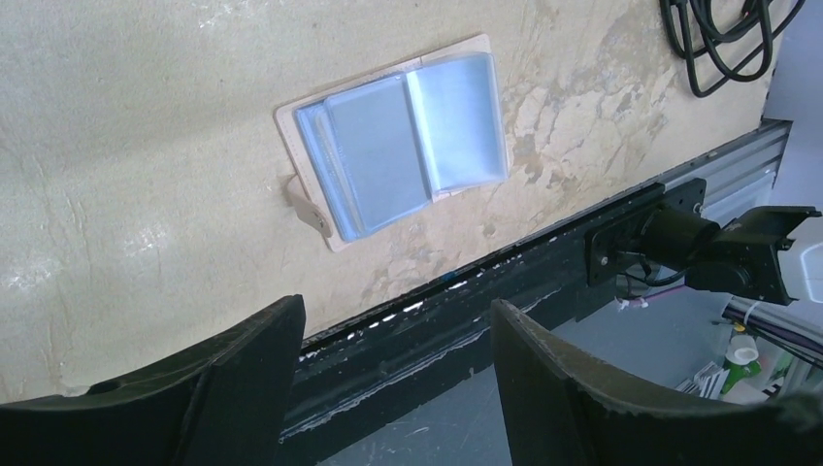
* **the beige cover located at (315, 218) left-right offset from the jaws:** 5 cm to the left.
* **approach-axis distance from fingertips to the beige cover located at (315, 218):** 9 cm.
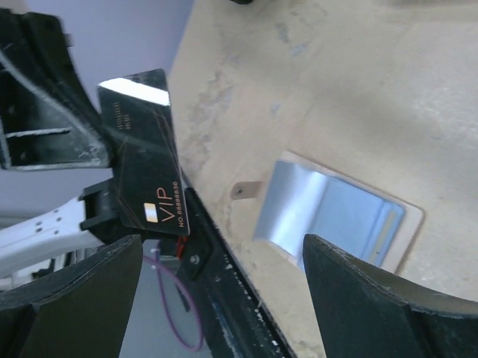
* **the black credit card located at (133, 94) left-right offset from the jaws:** 5 cm to the left.
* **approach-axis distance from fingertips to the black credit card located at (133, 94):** 7 cm.
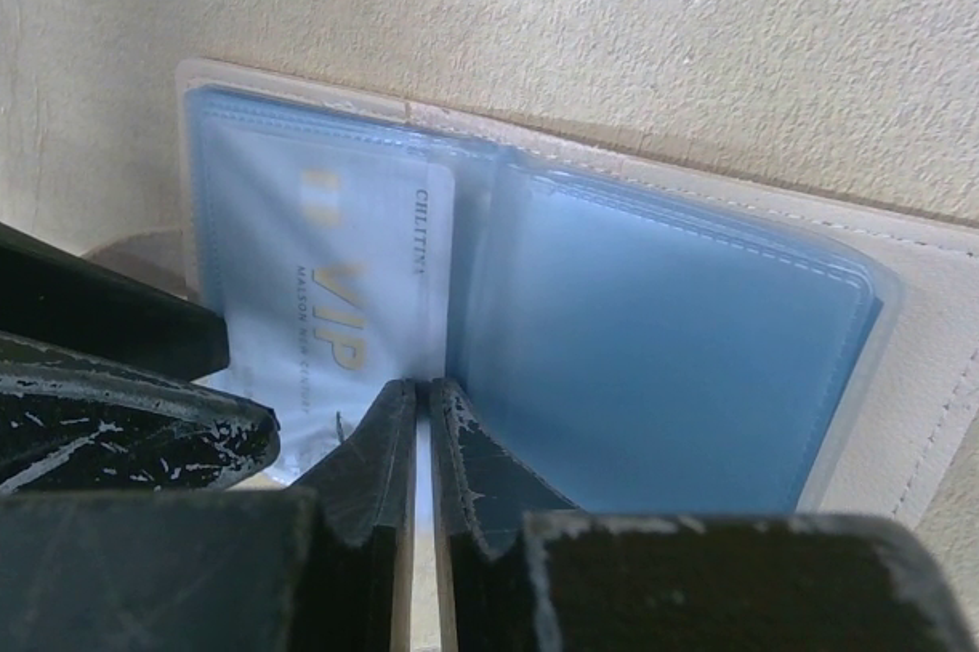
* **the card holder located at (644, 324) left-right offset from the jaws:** 4 cm to the right.
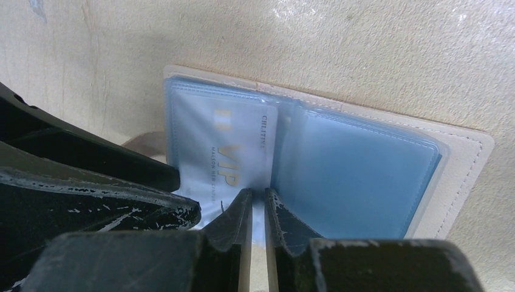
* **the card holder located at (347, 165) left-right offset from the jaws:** 4 cm to the right.
